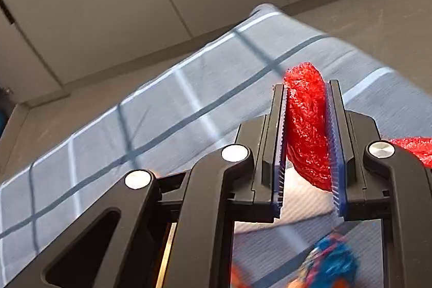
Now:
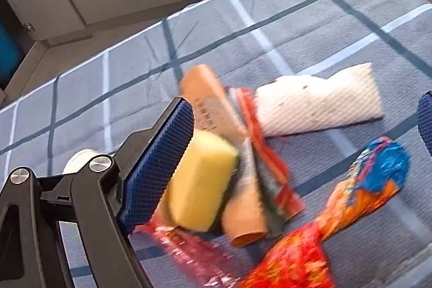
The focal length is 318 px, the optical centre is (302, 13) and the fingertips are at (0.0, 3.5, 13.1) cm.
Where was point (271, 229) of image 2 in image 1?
out of view
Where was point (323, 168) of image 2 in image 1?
[277, 265]
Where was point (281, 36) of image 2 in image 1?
[229, 122]
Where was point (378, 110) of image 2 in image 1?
[326, 205]
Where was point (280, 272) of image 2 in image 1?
out of view
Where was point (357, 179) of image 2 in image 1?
[305, 283]
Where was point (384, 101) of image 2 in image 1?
[333, 195]
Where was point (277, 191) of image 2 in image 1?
out of view
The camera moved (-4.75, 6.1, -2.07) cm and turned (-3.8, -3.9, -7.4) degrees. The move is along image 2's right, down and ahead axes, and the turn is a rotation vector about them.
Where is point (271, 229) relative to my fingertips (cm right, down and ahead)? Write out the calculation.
In image 1: out of view, so can't triangulate
Depth ≈ 18.1 cm
Right of the camera ≈ -2.1 cm
Down from the camera ≈ 14.9 cm
From the fingertips = (right, down, depth) − fingertips = (-2.1, 14.9, 18.1) − (0.0, 3.5, 13.1) = (-2.1, 11.4, 5.0) cm
Between the fingers? no
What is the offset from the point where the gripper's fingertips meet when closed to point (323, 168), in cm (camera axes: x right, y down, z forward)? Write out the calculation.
In image 1: (277, 265)
Lens distortion: too large to triangulate
Depth ≈ 22.7 cm
Right of the camera ≈ 1.7 cm
Down from the camera ≈ 12.1 cm
From the fingertips = (right, down, depth) − fingertips = (1.7, 12.1, 22.7) − (0.0, 3.5, 13.1) = (1.7, 8.6, 9.6) cm
Between the fingers? no
